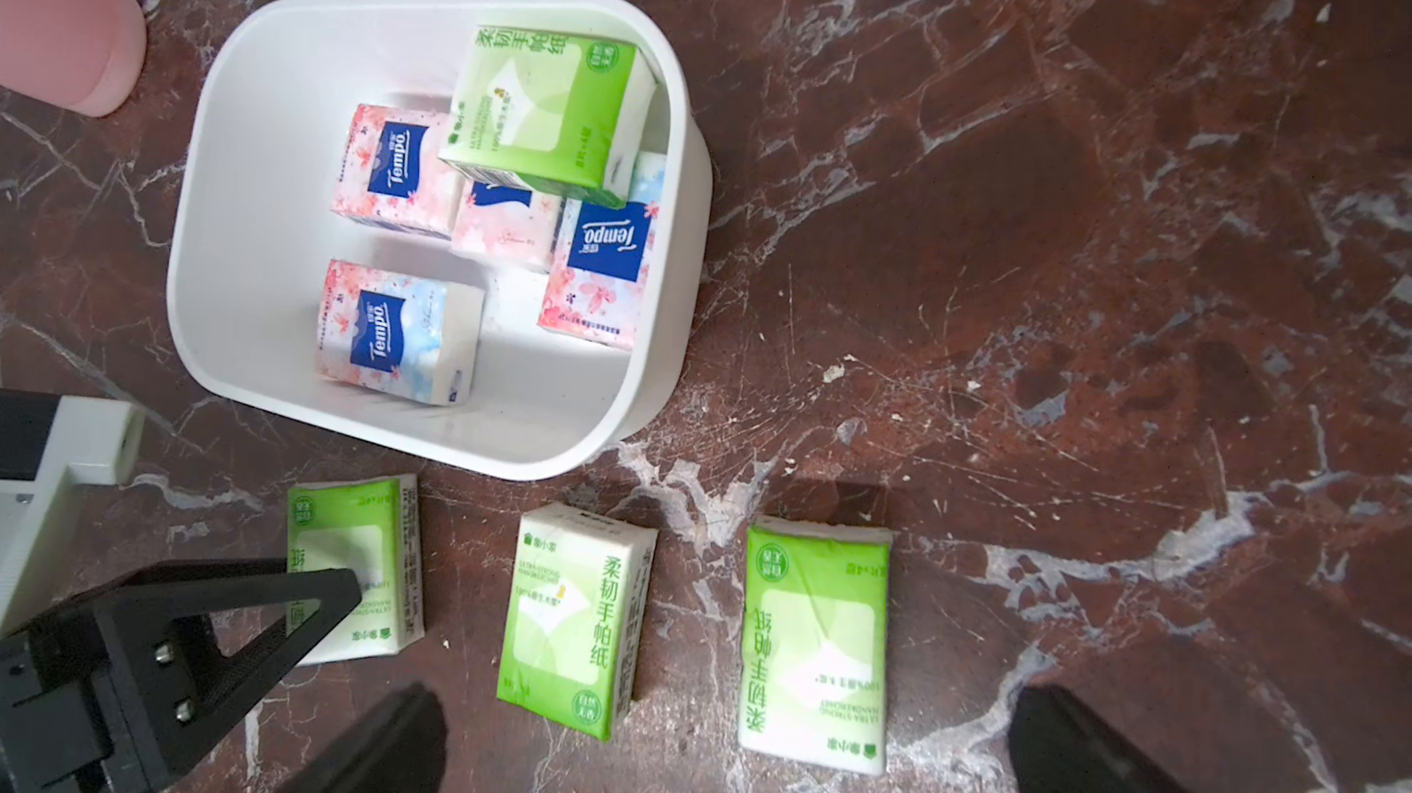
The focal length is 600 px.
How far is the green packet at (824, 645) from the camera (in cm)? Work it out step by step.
Actual size ≈ 5.0 cm
Edges: (742, 643), (885, 648)
Size in pixels = √((885 - 742)² + (648 - 643)²) = 143 px
Distance from the camera = focal length · actual size / size in pixels = 600 · 5.0 / 143 = 21.0 cm
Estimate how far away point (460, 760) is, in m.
0.286
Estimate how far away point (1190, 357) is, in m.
0.206
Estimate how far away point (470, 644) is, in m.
0.288
